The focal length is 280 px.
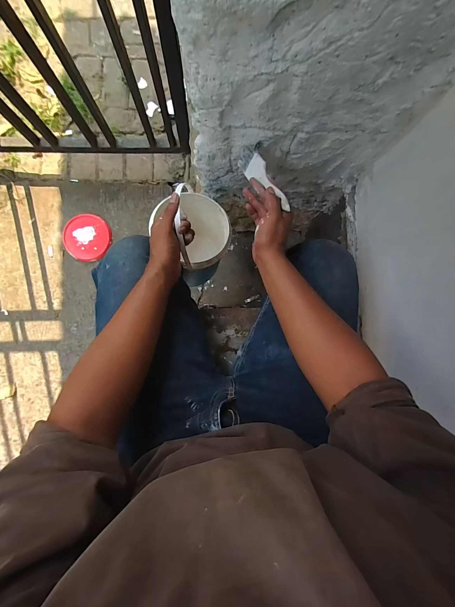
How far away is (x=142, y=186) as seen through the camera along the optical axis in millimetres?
1122

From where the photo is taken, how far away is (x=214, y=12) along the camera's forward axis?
334 mm

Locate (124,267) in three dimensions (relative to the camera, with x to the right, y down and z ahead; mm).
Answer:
(-183, -64, 493)

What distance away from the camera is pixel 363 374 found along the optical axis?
14.65 inches

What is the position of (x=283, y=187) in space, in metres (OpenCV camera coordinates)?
(0.153, -0.314, 0.755)

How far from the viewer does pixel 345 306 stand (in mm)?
493

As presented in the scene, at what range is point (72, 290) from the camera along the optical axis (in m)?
1.090

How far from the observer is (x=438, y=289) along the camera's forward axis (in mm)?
469

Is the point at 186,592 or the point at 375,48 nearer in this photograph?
the point at 186,592

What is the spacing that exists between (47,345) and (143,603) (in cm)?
112.1

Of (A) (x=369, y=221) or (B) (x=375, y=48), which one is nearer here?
(B) (x=375, y=48)

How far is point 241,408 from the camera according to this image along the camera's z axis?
45.4 cm

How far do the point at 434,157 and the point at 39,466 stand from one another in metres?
0.716

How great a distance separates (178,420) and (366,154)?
2.242 ft

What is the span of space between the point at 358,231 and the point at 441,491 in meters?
0.636

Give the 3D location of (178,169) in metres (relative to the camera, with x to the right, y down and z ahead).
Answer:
(-0.197, -0.540, 1.118)

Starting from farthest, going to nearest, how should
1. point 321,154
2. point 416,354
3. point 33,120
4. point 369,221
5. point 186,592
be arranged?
point 33,120
point 369,221
point 321,154
point 416,354
point 186,592

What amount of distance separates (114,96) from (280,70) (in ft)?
3.355

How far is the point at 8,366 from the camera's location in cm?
108.1

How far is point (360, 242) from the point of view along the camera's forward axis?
0.725 metres

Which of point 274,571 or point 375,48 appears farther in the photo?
point 375,48

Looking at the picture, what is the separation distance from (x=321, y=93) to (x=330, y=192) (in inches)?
15.06

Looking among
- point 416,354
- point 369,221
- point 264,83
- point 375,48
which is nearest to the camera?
point 375,48
